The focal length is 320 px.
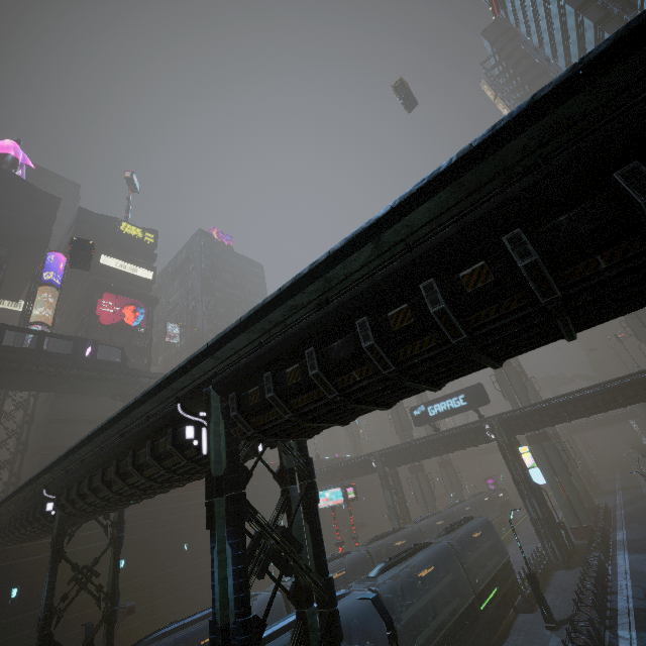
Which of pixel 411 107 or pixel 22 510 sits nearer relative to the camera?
pixel 22 510

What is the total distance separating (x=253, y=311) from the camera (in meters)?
6.52

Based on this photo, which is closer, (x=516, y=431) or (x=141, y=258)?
(x=516, y=431)

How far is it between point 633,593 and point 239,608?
26.1m

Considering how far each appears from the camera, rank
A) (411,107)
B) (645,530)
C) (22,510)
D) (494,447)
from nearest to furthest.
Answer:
(22,510)
(645,530)
(411,107)
(494,447)

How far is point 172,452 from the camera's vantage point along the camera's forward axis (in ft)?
30.8

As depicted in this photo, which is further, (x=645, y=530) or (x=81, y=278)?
(x=81, y=278)

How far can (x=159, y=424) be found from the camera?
32.5 feet

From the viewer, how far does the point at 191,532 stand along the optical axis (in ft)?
102

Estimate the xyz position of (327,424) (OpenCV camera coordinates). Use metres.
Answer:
(0.11, 2.50, 7.95)

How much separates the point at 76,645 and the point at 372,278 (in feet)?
112

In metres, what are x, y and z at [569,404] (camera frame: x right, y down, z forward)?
(20.83, 6.86, 27.27)

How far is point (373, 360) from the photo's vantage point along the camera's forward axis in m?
5.81

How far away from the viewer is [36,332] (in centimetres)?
2981

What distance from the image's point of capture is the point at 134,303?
156 feet

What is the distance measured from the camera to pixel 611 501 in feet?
155

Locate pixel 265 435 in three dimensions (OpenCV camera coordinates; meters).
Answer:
(-1.42, 2.80, 8.04)

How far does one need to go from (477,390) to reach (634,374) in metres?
11.4

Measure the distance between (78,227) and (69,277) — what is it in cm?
793

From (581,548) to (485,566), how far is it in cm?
1525

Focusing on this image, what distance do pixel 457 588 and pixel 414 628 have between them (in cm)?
362

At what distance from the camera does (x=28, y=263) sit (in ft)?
153

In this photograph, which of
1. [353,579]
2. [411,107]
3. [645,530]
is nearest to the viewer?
[353,579]
